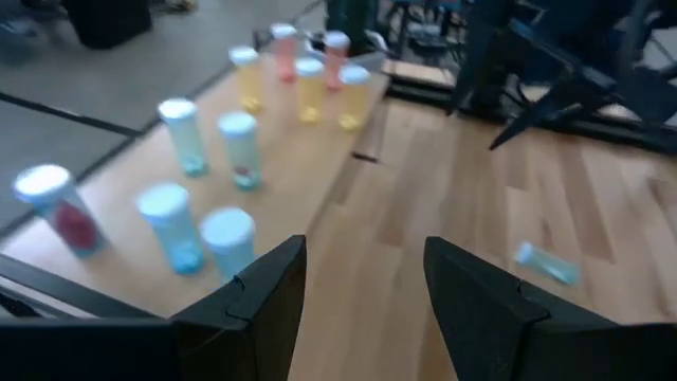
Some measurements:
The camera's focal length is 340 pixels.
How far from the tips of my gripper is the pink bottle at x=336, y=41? around 337 mm
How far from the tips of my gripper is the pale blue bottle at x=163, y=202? around 138 mm
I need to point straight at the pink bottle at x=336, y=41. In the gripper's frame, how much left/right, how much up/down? left: 16 mm, then up: 85 mm
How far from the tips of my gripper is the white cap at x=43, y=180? around 213 mm
